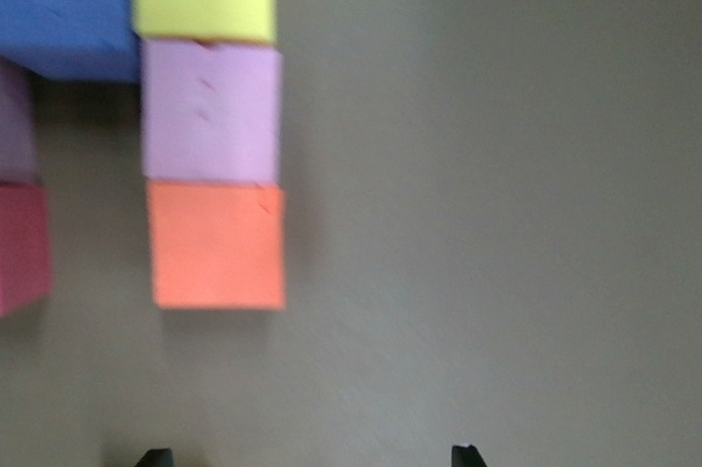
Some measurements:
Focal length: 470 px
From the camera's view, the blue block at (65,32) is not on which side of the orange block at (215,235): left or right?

right

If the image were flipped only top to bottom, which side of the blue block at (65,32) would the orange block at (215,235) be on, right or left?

right

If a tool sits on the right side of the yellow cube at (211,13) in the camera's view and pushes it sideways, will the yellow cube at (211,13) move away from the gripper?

yes

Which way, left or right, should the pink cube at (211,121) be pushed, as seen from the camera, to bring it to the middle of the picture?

right

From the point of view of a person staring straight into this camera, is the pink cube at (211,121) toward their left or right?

right

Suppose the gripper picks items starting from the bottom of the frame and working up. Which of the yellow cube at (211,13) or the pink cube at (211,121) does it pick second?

the yellow cube

